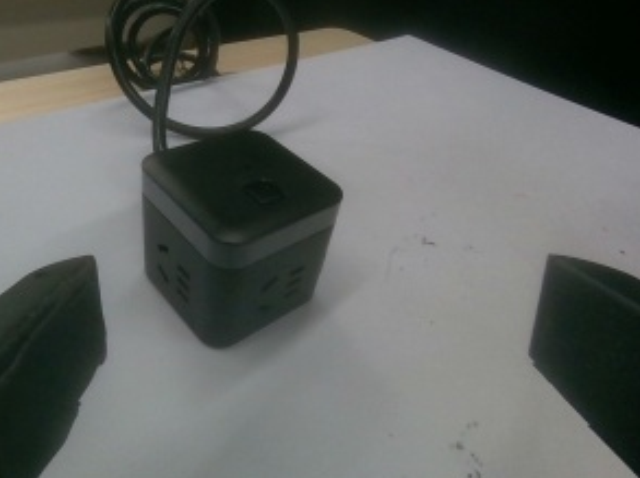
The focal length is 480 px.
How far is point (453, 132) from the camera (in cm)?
37.2
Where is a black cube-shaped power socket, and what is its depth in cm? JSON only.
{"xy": [241, 206], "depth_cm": 16.3}
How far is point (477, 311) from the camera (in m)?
0.23
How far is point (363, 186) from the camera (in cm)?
29.3
